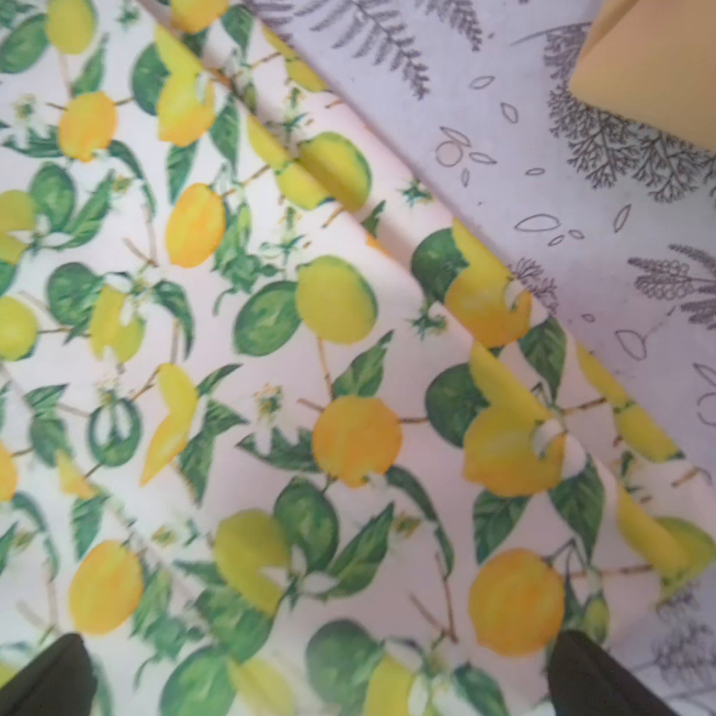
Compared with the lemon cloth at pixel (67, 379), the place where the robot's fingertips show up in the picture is lower.
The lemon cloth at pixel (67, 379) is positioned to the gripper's left.
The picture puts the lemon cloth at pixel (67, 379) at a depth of 15.5 cm.
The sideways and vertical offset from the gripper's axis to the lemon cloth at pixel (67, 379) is 8.0 cm to the left and 2.1 cm up.
